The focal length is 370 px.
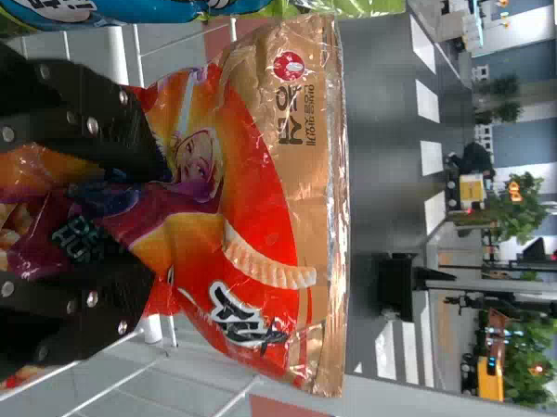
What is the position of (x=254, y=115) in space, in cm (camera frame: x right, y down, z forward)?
(-0.9, -3.5, 13.8)

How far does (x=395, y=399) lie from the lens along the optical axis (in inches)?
6.66

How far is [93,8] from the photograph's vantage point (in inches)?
6.36

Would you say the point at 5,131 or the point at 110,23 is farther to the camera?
the point at 110,23

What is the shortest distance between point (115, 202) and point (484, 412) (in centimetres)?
17.3

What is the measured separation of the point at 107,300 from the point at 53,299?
0.062 ft

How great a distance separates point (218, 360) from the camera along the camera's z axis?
226 mm

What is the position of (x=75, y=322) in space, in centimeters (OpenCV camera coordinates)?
(-6.3, 3.6, 11.5)

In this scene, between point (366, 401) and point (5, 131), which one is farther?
point (366, 401)

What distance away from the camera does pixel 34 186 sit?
138 millimetres

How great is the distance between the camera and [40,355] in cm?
10.6

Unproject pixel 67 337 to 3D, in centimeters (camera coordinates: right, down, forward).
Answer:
(-6.5, 4.0, 11.3)

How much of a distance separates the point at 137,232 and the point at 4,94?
2.25 inches

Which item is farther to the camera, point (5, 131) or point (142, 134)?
point (142, 134)

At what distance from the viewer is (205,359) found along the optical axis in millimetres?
230

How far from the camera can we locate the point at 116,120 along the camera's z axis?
132mm

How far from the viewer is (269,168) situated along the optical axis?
5.44 inches

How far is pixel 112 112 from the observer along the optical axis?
131mm

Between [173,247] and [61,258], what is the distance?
0.136ft

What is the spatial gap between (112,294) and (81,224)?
0.101 ft
